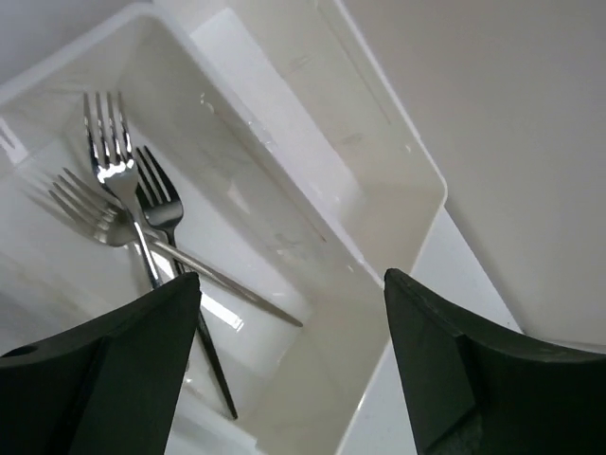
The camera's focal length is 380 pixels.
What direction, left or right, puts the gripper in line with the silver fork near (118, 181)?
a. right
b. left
b
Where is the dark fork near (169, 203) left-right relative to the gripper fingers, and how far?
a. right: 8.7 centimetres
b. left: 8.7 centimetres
b
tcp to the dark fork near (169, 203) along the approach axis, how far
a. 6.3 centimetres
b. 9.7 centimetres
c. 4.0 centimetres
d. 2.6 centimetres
b
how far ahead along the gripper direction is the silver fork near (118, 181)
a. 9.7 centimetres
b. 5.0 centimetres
a
